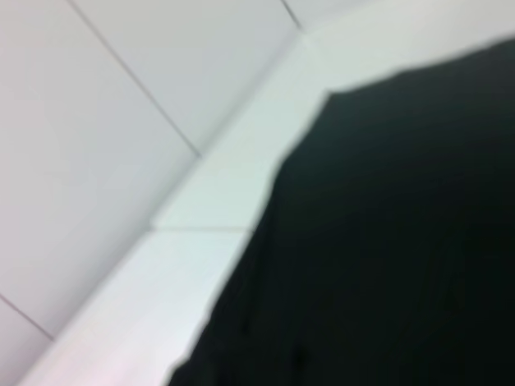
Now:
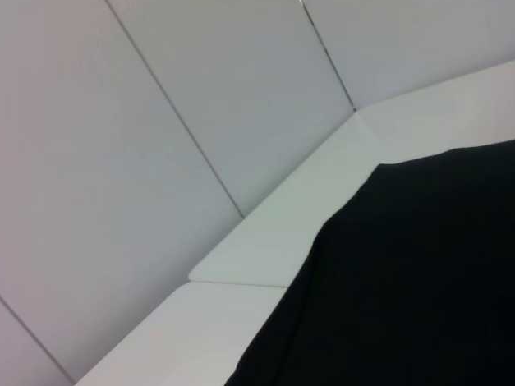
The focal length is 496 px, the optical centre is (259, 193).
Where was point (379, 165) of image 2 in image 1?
[329, 92]
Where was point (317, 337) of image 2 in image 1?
[279, 275]
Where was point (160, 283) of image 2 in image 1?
[123, 233]
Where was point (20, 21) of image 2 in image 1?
out of view
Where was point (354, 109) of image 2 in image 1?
[299, 27]
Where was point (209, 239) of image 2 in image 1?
[167, 183]
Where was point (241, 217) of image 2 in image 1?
[197, 156]
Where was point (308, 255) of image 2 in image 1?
[265, 192]
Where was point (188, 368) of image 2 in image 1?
[159, 317]
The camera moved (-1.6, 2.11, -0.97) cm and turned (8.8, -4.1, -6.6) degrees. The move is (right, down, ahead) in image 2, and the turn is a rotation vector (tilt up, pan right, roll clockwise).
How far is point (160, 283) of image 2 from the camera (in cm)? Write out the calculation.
In image 1: (123, 233)
Lens distortion: small
With the camera's turn undone = (123, 233) rotated by (-8.8, 4.1, 6.6) degrees = (150, 296)
Parallax in y = 296 - 283 = 13 px
Pixels from centre = 296 - 193 = 103 px
Depth = (focal length × move down - pixels from centre × move ahead) / parallax = (496 × 2.11 - 103 × (-0.97)) / 13 = (1046.56 - (-99.91)) / 13 = 1146.47 / 13 = 88.2 cm
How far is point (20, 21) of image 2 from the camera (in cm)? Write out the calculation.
In image 1: out of view, so can't triangulate
Depth ≈ 74.8 cm
